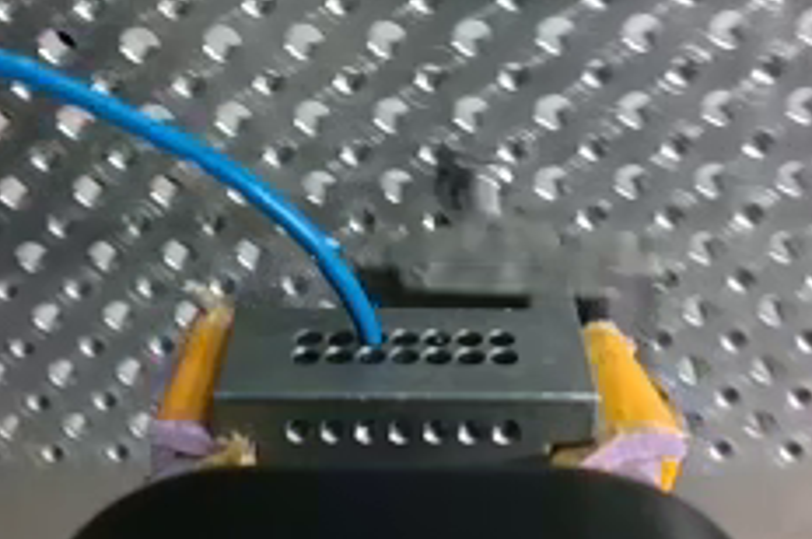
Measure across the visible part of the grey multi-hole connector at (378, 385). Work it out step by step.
Actual span ≈ 4.0 cm
Edges: (218, 388), (589, 383)
Span in pixels = sqrt((589 - 218)^2 + (388 - 383)^2) = 371 px
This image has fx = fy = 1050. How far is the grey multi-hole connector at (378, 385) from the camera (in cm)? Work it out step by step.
Distance from the camera = focal length * actual span / span in pixels = 1050 * 4.0 / 371 = 11.3 cm
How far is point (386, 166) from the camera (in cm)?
27.0
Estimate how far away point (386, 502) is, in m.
0.08
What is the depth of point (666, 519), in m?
0.08
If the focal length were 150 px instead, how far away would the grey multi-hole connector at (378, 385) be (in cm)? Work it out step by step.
Distance from the camera = focal length * actual span / span in pixels = 150 * 4.0 / 371 = 1.6 cm
